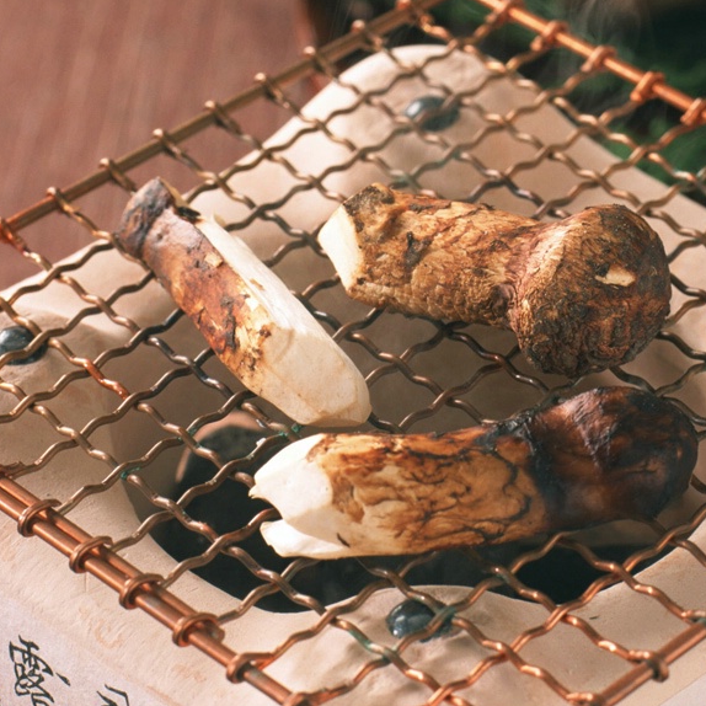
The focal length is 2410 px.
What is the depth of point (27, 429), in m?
0.470
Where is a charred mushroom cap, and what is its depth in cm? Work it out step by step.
Location: (610, 454)
Edge pixels: (533, 466), (696, 447)
Span in the image = sqrt((696 - 533)**2 + (466 - 447)**2) = 164 px
Physical span ~ 3.0 cm
Depth = focal length * physical span / span in the image = 2410 * 3.0 / 164 = 44.1 cm
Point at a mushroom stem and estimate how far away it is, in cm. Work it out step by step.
Location: (244, 310)
Edge pixels: (133, 197), (354, 424)
Span in the image = sqrt((354 - 133)**2 + (424 - 197)**2) = 317 px
Physical span ~ 6.1 cm
Depth = focal length * physical span / span in the image = 2410 * 6.1 / 317 = 46.4 cm
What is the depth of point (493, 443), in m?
0.435
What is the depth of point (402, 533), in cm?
42.5
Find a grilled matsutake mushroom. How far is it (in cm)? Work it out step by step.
Location: (479, 477)
Edge pixels: (255, 496), (694, 447)
Span in the image = sqrt((694 - 255)**2 + (496 - 447)**2) = 442 px
Physical span ~ 7.9 cm
Depth = focal length * physical span / span in the image = 2410 * 7.9 / 442 = 43.1 cm
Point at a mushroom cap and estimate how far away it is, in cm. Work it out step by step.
Location: (590, 292)
Edge pixels: (536, 367), (643, 220)
Span in the image = sqrt((643 - 536)**2 + (367 - 220)**2) = 182 px
Physical span ~ 3.4 cm
Depth = focal length * physical span / span in the image = 2410 * 3.4 / 182 = 45.0 cm
